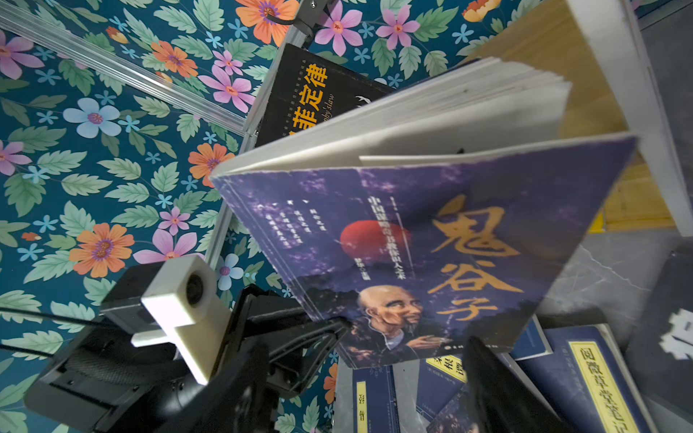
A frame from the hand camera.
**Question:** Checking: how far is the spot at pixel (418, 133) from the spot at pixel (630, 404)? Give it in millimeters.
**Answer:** 374 millimeters

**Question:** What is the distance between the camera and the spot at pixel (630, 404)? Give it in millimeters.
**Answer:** 243 millimeters

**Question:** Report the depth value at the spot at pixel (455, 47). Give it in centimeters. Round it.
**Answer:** 44 centimeters

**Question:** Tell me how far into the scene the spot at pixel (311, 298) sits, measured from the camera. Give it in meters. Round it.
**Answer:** 0.16 meters

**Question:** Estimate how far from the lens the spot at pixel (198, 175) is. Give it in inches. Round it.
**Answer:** 26 inches

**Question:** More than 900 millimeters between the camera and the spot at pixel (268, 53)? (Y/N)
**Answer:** N

